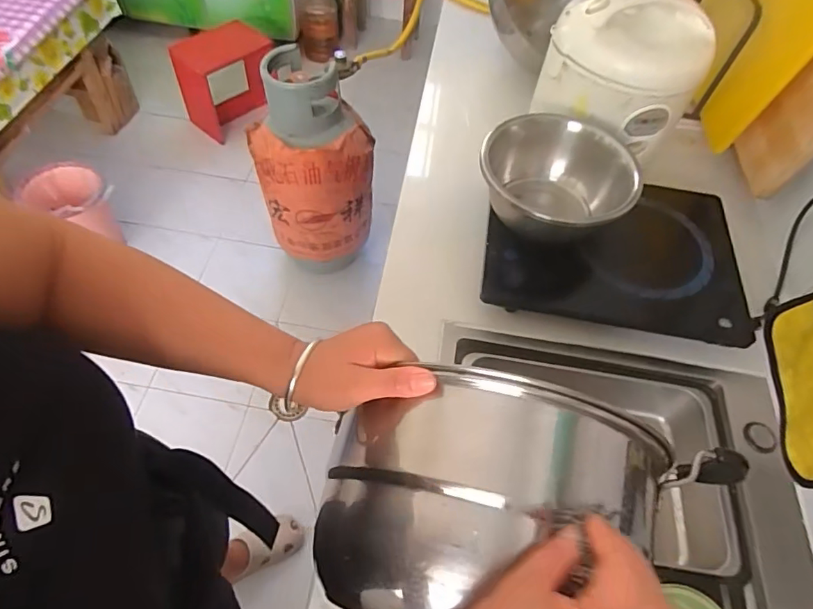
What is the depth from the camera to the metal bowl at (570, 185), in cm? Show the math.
Opposite edges: (481, 175), (641, 175)
True span parallel to the image plane ≈ 22.3 cm
Span in pixels = 641 − 481 = 160 px
Focal length ≈ 510 px
Depth = focal length × true span ÷ span in pixels = 510 × 22.3 ÷ 160 = 71.1 cm
